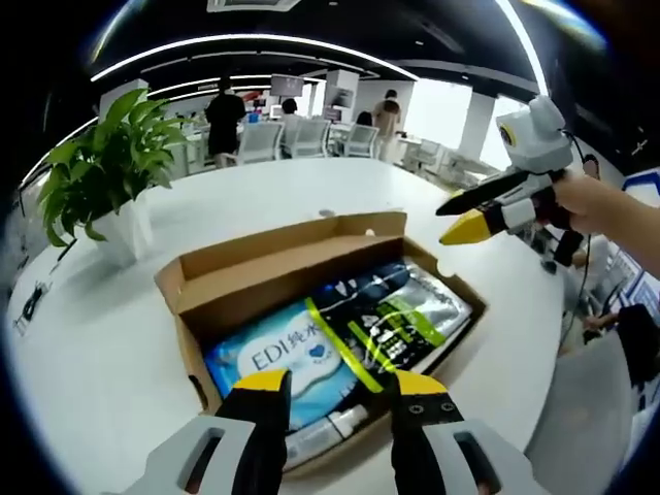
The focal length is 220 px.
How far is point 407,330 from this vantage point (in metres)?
0.20

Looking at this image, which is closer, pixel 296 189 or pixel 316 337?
pixel 316 337

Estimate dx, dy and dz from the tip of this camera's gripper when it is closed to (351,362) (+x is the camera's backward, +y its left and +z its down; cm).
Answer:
(-5.3, -1.1, 2.9)

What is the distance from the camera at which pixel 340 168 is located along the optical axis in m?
0.87

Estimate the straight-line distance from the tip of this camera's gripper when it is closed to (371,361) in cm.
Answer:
6.8

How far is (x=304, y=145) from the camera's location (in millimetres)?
2283

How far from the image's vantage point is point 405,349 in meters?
0.19

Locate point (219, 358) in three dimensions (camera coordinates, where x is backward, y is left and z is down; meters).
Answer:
(-0.183, 0.122, 0.088)

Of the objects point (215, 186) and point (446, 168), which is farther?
point (446, 168)

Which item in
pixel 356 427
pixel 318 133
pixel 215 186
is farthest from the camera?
pixel 318 133

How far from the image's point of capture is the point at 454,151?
3643 millimetres

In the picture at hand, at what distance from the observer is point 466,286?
236mm

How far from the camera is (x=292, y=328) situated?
0.21m

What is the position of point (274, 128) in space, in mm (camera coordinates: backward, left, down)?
(-1708, 635, -1369)

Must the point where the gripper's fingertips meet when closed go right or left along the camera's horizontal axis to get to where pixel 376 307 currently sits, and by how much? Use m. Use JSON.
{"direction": "right", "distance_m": 0.041}

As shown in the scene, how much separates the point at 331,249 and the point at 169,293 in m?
0.21

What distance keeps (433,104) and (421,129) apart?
72.2 centimetres

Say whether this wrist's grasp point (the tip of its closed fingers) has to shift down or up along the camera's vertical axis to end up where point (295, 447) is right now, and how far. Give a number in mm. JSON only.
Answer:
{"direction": "down", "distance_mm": 96}

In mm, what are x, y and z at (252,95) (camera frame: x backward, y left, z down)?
(-4370, 2549, -5038)

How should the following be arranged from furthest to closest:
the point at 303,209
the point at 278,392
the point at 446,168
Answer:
the point at 446,168, the point at 303,209, the point at 278,392

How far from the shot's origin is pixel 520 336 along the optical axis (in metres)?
0.29

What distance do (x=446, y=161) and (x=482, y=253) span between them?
4.45 meters

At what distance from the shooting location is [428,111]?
12.064ft

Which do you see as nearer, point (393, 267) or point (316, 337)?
point (316, 337)

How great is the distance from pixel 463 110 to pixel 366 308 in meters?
5.09

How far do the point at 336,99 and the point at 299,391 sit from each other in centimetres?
380.0

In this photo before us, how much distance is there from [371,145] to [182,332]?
11.049 feet
